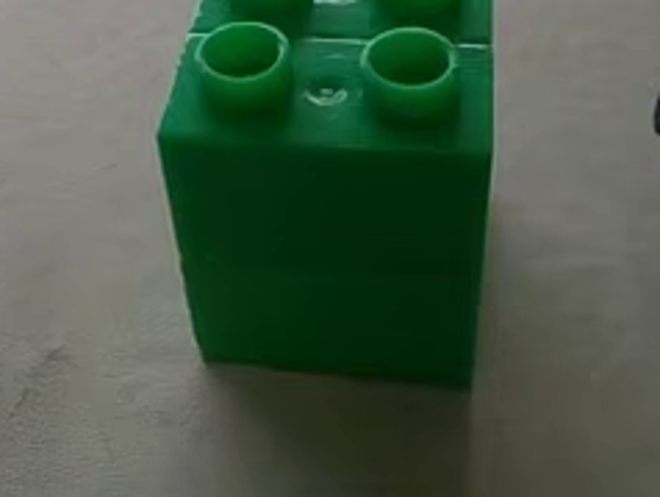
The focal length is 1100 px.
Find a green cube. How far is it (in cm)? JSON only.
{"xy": [331, 151], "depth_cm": 10.7}
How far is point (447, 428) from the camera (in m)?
0.124
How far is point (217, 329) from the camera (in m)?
0.130
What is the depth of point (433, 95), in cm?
10.5
